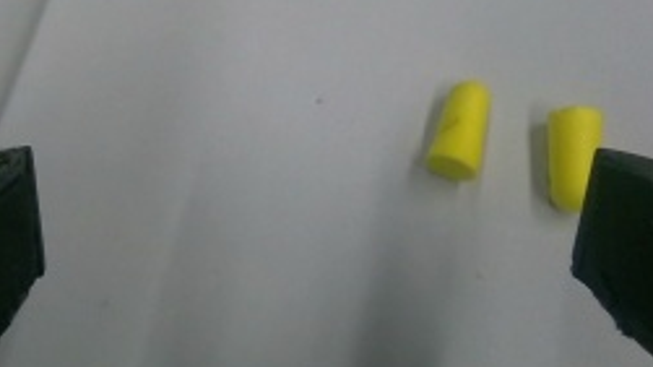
Wider than 25 mm? I mean the plug near (459, 131). Return JSON. -> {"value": false}
Before I go further, how long is the plug near (459, 131)? [millimeters] Return JSON. -> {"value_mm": 26}
